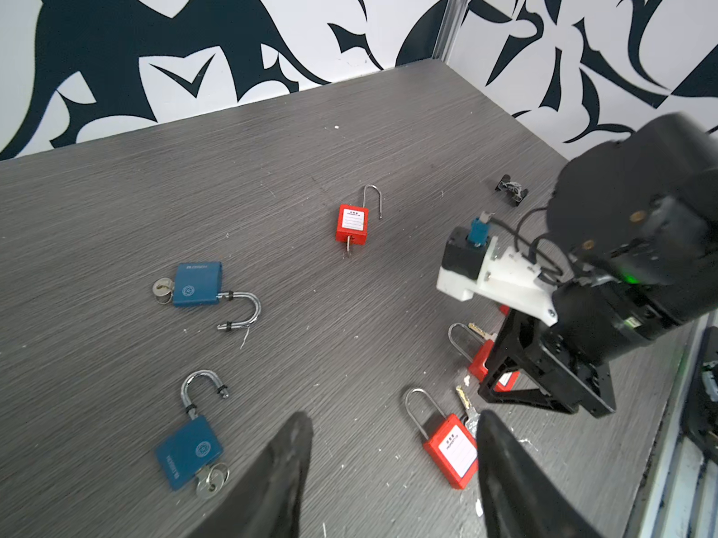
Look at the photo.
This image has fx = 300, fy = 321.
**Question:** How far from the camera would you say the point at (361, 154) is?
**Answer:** It's 50.0 centimetres away.

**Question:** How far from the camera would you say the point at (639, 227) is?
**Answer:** It's 11.9 centimetres away.

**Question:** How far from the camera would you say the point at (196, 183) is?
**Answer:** It's 42.0 centimetres away.

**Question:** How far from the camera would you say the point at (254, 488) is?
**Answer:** It's 6.8 centimetres away.

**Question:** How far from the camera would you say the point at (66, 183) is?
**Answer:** It's 39.2 centimetres away.

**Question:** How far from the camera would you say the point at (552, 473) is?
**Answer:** It's 29.9 centimetres away.

